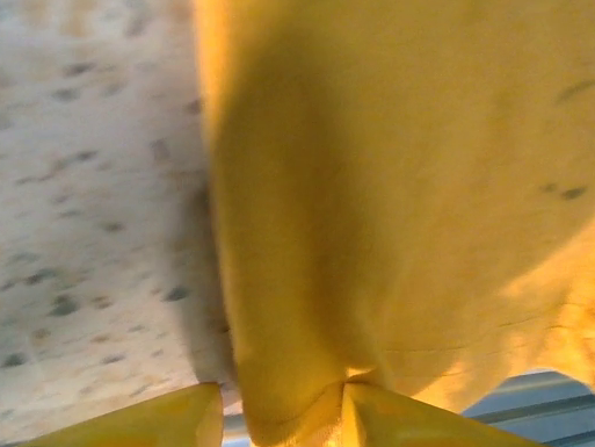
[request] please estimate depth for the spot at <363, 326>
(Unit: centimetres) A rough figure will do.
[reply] Approximately 8 cm.
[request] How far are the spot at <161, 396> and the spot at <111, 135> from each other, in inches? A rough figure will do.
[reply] Approximately 2 in.
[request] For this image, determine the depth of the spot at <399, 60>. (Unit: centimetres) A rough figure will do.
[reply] Approximately 7 cm.
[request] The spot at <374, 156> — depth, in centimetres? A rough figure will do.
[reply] Approximately 7 cm.
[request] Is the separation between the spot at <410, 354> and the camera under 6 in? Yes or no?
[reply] Yes.
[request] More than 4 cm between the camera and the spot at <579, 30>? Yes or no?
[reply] Yes.
